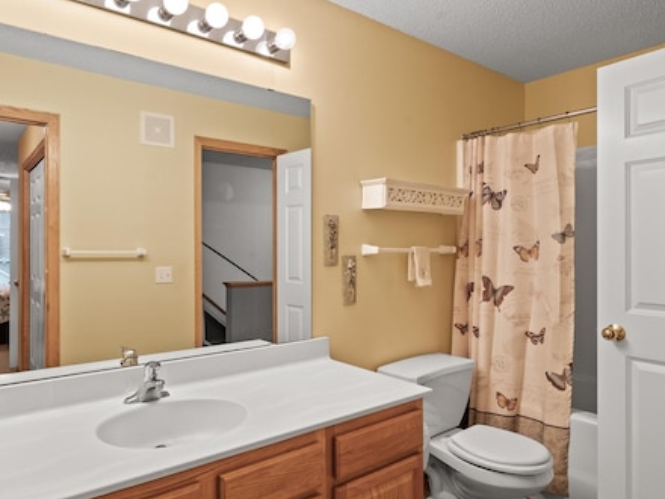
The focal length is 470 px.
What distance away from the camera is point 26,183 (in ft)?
4.49

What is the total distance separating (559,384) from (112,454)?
2079 millimetres

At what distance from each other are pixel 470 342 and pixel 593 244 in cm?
86

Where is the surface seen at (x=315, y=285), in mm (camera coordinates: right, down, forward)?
(-85, 158, 2116)

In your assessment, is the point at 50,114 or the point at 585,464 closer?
the point at 50,114

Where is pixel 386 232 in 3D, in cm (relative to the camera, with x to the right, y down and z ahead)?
(26, -9, 243)

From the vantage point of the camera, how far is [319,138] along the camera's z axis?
2.11 metres

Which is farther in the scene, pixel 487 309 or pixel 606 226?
pixel 487 309

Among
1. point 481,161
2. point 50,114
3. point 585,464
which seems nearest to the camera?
point 50,114

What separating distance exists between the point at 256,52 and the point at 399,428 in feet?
4.89

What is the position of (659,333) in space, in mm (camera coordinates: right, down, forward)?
(1203, 313, 1925)

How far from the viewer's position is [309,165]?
206 centimetres

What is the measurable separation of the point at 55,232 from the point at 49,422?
574 millimetres

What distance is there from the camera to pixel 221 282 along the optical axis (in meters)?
1.81

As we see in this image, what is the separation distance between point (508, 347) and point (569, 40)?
1615mm

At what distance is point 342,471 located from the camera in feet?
4.68

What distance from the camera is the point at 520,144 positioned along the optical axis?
8.43 feet

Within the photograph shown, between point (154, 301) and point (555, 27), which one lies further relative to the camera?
point (555, 27)

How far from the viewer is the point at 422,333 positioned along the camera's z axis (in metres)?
2.64

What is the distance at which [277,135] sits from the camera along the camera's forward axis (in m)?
1.95

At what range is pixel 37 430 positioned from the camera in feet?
3.85

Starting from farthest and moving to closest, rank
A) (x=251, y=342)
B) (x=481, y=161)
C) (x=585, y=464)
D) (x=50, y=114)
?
(x=481, y=161) → (x=585, y=464) → (x=251, y=342) → (x=50, y=114)

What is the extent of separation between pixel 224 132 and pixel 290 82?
404mm
